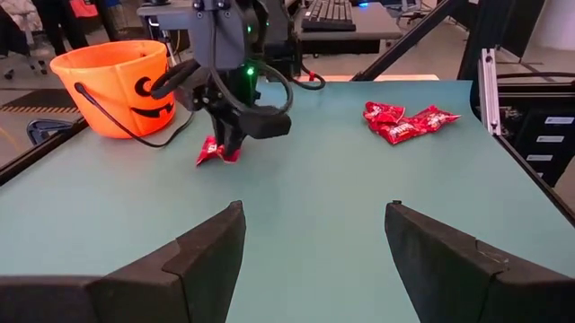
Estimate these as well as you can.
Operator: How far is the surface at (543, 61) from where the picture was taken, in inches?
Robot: 114.4 in from the camera.
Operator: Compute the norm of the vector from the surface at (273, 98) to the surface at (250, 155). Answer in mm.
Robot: About 179 mm, straight-line.
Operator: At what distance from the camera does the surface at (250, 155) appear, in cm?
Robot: It's about 44.5 cm away.
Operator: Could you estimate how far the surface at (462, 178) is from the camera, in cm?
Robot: About 37.8 cm from the camera.
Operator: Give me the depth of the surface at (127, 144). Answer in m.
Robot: The surface at (127, 144) sits about 0.490 m away.
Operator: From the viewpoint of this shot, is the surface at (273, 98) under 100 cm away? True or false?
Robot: true
